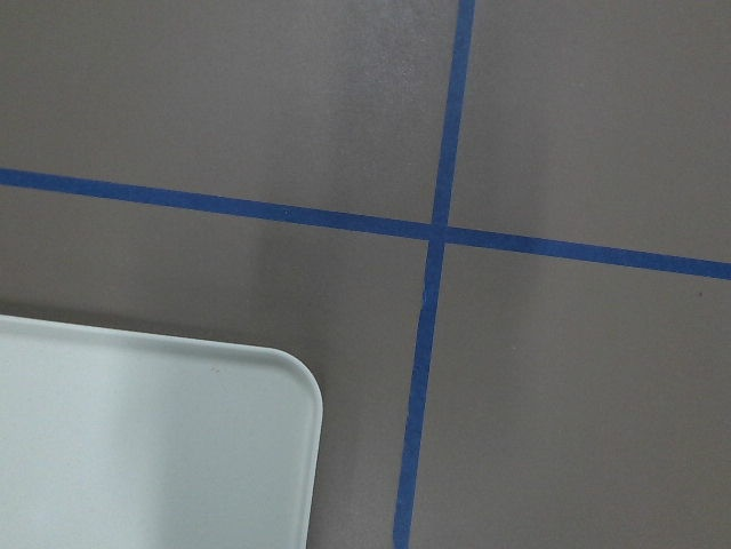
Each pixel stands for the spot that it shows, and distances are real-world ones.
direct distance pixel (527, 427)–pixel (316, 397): 12.6 centimeters
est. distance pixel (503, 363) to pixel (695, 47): 23.4 centimeters
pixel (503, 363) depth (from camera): 31.6 centimeters
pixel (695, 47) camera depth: 33.2 centimeters
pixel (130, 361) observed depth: 30.9 centimeters
